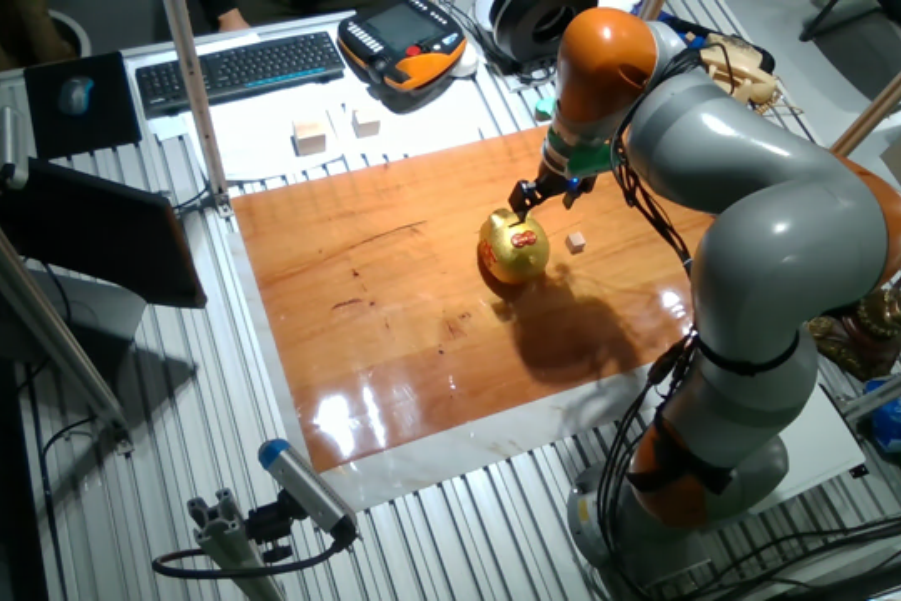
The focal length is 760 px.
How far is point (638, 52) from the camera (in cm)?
95.4
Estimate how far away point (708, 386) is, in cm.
86.6
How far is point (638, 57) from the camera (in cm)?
95.6
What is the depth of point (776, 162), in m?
0.79
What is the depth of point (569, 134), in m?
1.09
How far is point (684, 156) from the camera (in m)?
0.83
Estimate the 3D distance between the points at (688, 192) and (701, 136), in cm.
6.4
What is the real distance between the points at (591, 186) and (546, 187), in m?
0.10
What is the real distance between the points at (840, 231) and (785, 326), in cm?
10.2
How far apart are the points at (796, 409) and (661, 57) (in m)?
0.47
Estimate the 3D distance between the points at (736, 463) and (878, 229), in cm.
32.6
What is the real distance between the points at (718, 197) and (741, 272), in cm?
16.1
